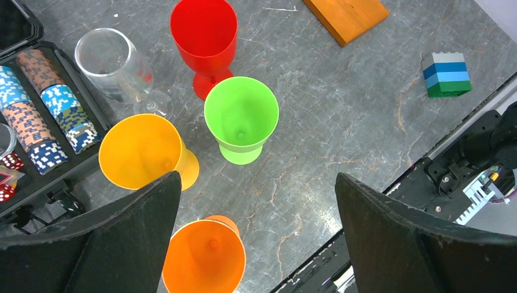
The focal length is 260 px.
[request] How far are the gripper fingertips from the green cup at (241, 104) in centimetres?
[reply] 22.5cm
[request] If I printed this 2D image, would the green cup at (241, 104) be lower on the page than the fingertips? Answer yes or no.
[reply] no
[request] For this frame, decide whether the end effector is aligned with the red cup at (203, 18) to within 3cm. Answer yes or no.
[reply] no
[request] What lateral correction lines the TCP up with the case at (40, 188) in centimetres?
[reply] left: 30.5cm
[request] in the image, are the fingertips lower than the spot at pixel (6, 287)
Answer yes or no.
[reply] no
